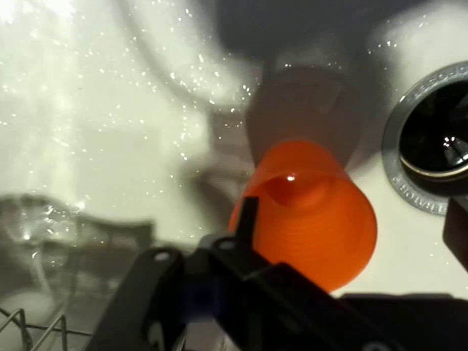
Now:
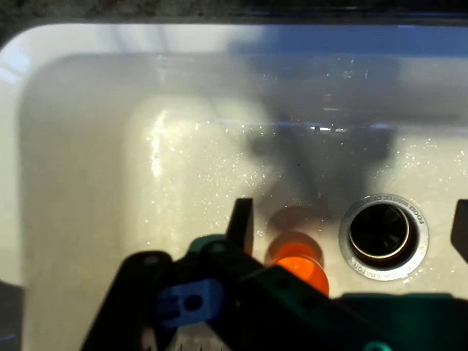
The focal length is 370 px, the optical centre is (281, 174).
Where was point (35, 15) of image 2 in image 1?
out of view
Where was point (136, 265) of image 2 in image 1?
on the gripper
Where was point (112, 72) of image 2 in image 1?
out of view
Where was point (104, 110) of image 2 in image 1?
out of view
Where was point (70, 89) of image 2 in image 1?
out of view
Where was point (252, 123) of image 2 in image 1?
out of view
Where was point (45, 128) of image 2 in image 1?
out of view
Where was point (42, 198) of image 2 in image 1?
out of view
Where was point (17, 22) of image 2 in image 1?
out of view
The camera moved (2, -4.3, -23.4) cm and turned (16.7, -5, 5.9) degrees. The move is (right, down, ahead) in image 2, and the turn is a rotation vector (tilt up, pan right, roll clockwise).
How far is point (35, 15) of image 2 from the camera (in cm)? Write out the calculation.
In image 1: out of view, so can't triangulate
Estimated depth ≈ 27.0 cm
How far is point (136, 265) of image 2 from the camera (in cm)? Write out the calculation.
In image 1: it moves with the camera, so can't triangulate
Estimated depth ≈ 10.5 cm
